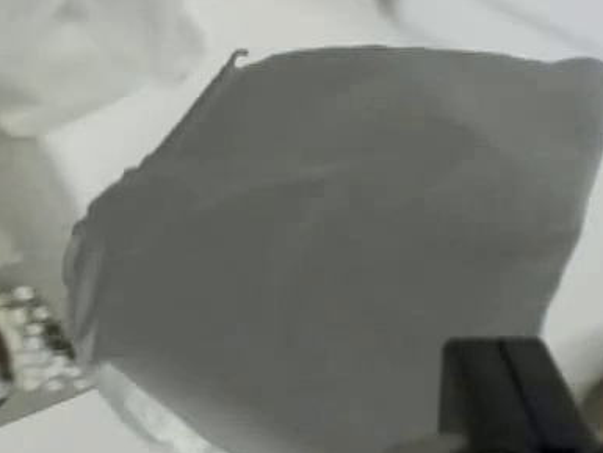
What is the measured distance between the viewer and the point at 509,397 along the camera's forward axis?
14.7cm

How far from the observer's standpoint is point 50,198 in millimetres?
530

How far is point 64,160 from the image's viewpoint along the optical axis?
1.871 feet

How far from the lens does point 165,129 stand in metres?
0.573

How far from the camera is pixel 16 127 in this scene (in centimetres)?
50.6

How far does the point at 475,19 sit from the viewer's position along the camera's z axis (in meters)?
0.431

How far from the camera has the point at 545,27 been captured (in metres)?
0.442

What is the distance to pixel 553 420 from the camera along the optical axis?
0.141 meters

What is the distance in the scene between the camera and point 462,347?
0.534 feet
